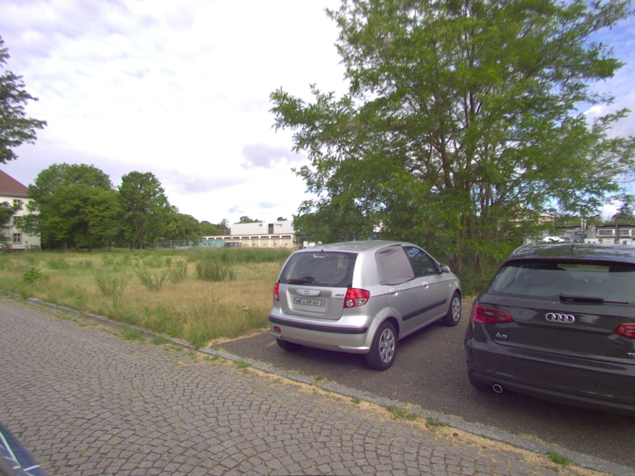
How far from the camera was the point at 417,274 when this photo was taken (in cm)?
548

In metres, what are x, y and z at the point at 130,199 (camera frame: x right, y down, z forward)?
(-25.34, -5.04, 53.40)

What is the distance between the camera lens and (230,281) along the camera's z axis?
1337cm

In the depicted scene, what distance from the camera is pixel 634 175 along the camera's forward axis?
1221cm

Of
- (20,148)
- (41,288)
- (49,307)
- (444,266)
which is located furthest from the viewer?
(20,148)

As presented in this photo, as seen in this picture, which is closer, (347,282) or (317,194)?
(347,282)

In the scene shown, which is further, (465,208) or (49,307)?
(49,307)

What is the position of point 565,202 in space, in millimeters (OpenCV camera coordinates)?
(7157, -992, 11510)

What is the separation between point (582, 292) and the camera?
3.11 m

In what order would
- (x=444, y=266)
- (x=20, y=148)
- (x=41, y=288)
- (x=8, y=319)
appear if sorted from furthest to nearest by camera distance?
1. (x=20, y=148)
2. (x=41, y=288)
3. (x=8, y=319)
4. (x=444, y=266)

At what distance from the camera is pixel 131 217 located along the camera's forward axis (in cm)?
5621

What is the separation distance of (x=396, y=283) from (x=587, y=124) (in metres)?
5.88

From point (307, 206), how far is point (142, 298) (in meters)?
4.98

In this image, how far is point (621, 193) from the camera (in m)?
11.9

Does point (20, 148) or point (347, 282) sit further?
point (20, 148)

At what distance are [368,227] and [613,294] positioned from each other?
6.85 meters

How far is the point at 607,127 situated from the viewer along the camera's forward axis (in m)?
7.65

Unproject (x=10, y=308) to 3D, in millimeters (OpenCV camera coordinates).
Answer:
(-7510, 1677, 9627)

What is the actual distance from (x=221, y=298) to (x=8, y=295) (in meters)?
7.82

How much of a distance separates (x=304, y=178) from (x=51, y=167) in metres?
86.2

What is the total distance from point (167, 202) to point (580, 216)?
2120 inches

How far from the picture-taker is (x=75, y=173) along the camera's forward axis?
256ft

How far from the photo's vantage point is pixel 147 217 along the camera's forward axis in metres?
53.1
